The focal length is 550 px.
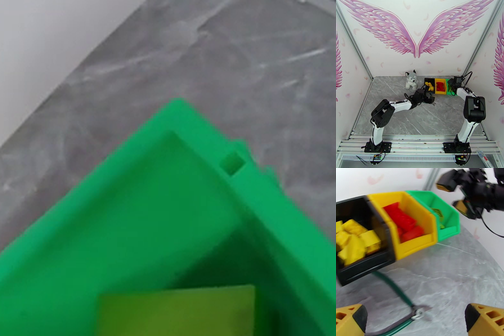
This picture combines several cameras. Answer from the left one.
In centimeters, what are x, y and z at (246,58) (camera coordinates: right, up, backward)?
(4.2, 5.8, -28.1)

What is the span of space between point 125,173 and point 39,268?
4.5 cm

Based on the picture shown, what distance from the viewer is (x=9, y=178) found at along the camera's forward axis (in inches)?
12.22

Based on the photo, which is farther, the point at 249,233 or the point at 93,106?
the point at 93,106

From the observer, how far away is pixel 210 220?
0.219 meters

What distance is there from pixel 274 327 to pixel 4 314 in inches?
4.12

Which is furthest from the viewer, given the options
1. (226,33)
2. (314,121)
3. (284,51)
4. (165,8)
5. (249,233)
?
(165,8)

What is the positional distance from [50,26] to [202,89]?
9.6cm

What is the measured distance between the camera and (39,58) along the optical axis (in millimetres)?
310

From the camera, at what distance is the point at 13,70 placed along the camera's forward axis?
30.4 centimetres

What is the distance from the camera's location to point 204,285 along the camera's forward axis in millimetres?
228

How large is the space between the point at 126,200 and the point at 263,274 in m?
0.072

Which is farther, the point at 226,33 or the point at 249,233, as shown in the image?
the point at 226,33

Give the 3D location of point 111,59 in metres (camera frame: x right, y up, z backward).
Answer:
(-0.033, 0.065, -0.320)

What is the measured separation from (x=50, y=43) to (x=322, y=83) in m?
0.155

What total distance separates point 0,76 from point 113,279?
0.153m

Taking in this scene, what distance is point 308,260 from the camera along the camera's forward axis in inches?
5.46

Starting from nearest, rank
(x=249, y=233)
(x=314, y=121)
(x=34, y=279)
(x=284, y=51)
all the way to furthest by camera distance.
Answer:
(x=34, y=279) < (x=249, y=233) < (x=314, y=121) < (x=284, y=51)

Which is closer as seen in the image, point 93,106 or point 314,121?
point 314,121

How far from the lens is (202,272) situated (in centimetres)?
23.1

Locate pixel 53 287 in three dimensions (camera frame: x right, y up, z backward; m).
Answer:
(-0.041, -0.043, -0.192)

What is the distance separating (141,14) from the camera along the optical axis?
32.9cm

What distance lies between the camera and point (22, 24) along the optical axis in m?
0.292
